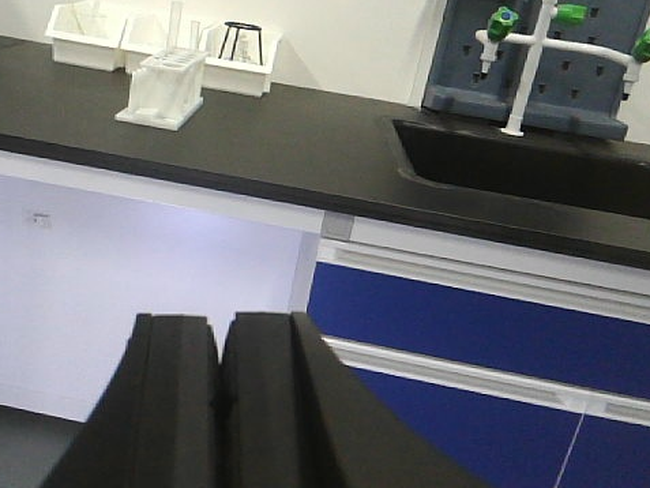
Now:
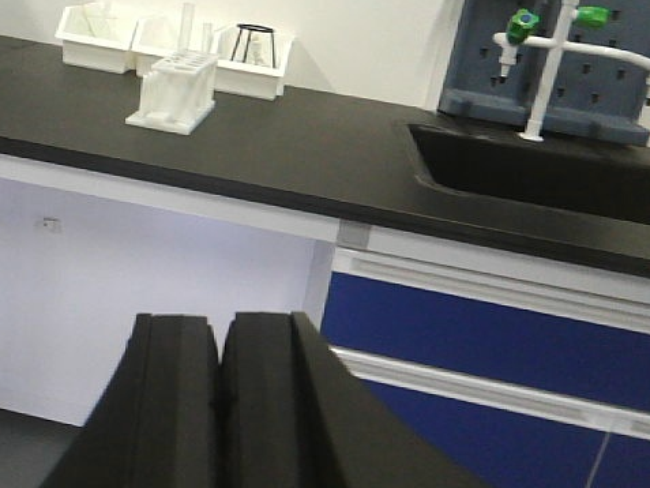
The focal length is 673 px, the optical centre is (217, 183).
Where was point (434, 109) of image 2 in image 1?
[417, 105]
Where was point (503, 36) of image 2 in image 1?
[484, 33]
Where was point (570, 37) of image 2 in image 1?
[550, 34]
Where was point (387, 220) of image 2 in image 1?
[371, 211]
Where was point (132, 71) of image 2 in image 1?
[122, 69]
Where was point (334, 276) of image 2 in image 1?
[318, 266]
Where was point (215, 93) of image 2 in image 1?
[203, 90]
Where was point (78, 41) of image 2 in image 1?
[68, 39]
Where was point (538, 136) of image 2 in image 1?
[519, 131]
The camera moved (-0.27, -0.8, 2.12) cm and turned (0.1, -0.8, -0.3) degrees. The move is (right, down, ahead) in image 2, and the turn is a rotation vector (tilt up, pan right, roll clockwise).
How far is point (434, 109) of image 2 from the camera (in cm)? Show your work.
In image 1: (417, 105)
Lens distortion: small
With the camera's turn undone = (417, 105) rotated by (-0.1, 0.8, 0.3) degrees = (428, 107)
Shift in x = 428 − 434 = -6 px, too small to triangulate
Depth by eye ≈ 149.7 cm
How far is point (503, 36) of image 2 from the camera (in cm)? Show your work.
In image 1: (484, 33)
Lens distortion: small
With the camera's turn undone = (484, 33) rotated by (-0.1, 0.8, 0.3) degrees = (496, 35)
Shift in x = 496 − 503 = -7 px, too small to triangulate
Depth by eye ≈ 119.4 cm
